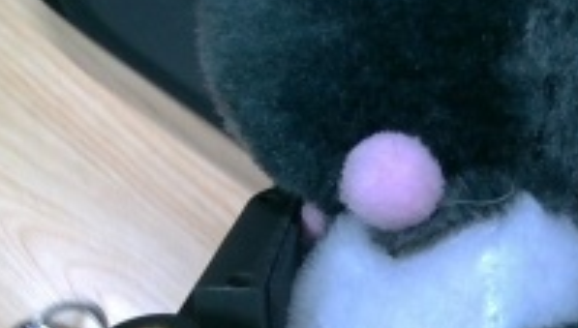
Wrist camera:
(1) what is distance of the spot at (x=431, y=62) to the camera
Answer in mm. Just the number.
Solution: 73
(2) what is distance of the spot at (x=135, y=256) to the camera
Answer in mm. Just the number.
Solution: 305
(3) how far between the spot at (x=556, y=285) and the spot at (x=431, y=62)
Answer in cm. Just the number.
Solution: 3.1
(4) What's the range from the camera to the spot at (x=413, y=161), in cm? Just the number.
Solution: 7.2
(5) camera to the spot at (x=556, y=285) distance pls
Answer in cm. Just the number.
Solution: 7.1
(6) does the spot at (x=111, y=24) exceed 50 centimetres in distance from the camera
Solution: no
